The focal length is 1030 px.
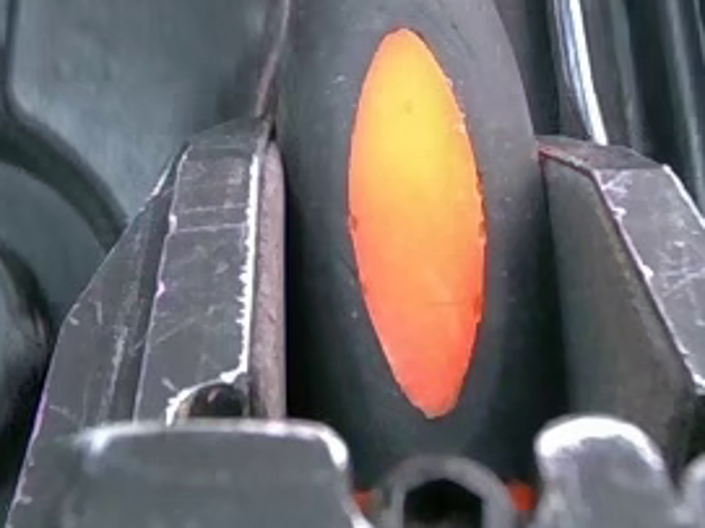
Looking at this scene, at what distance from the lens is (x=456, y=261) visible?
0.078m

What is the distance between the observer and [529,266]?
0.265 ft

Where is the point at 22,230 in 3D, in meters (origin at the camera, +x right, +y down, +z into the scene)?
(-0.037, -0.004, 0.116)

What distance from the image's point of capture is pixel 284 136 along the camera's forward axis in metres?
0.089

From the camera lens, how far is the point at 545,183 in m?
0.086

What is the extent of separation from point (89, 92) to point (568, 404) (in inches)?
2.65

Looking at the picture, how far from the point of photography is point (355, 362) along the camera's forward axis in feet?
0.250

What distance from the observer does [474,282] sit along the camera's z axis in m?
0.078

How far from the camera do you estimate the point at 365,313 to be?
3.01 inches

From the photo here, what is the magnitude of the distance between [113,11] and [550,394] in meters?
0.072

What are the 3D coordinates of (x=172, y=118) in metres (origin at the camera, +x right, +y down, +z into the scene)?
(-0.021, -0.017, 0.117)

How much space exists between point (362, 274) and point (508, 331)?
0.038ft

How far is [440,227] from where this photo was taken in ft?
0.259

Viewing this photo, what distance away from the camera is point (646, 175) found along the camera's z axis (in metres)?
0.082

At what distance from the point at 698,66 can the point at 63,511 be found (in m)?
0.107

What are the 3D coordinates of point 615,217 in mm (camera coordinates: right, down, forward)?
(19, -4, 76)

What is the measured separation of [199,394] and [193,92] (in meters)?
0.067

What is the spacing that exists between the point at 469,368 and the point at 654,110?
0.069 metres
